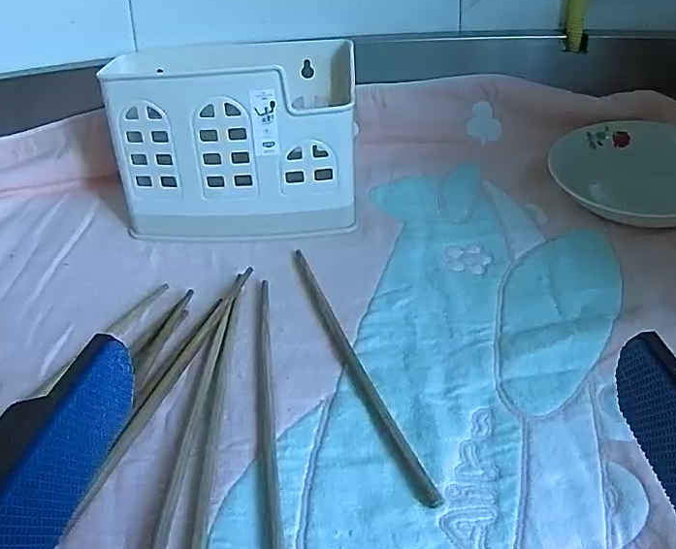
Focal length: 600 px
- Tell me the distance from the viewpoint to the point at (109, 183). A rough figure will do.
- 0.56 m
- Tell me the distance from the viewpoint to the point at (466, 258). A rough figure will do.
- 0.44 m
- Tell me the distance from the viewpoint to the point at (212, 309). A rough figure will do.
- 0.40 m
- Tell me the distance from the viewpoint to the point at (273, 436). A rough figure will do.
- 0.32 m
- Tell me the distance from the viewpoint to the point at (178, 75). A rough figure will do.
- 0.40 m
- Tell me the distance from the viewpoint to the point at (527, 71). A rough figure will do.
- 0.56 m
